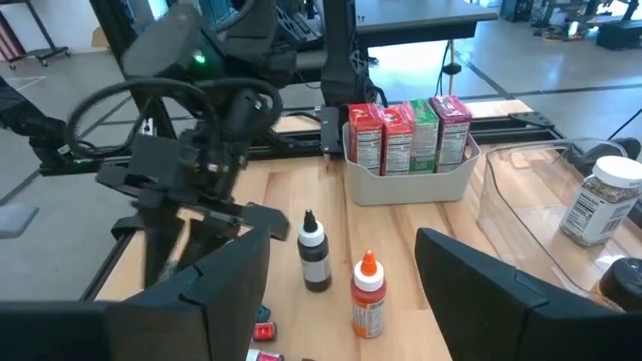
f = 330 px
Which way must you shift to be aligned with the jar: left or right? Confirmed: right.
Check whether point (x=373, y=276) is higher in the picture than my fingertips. No.
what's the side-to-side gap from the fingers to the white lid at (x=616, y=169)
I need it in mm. Around 318 mm to the right.
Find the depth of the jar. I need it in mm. It's about 356 mm away.
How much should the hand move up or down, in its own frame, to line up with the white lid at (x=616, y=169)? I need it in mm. Move the gripper 57 mm down.
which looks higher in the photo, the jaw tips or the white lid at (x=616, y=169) The white lid at (x=616, y=169) is higher in the photo.
